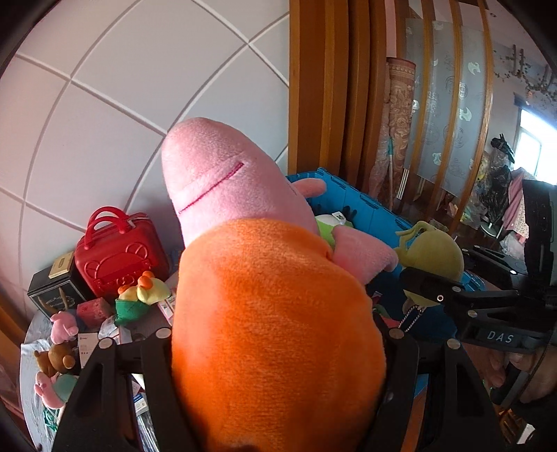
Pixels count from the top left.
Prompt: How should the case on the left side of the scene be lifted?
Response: It should be lifted by the part on its top that is shaped for gripping.

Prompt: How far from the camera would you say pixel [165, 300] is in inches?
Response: Approximately 21 inches.

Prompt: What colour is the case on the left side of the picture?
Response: Red.

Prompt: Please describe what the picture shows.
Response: The picture shows a wide-angle view of an indoor room with a large pink and orange form in the foreground, small colourful items and a case on the left, and a black mechanical arm on the right.

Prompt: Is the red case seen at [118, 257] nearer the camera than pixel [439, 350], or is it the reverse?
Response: Pixel [439, 350].

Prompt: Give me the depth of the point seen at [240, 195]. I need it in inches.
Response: Approximately 3 inches.

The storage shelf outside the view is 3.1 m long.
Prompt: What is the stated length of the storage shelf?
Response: 3.1 m.

